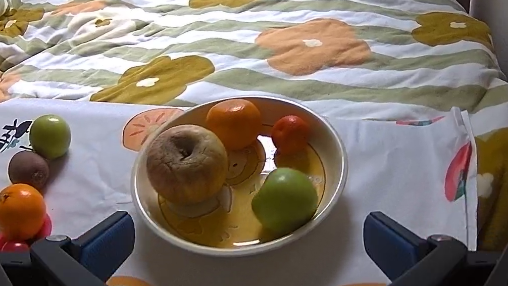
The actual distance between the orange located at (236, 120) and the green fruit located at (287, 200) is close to twelve centimetres.
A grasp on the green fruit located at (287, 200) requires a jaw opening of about five centimetres.
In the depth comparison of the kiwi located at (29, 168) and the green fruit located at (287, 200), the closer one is the green fruit.
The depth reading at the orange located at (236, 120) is thirty-eight centimetres.
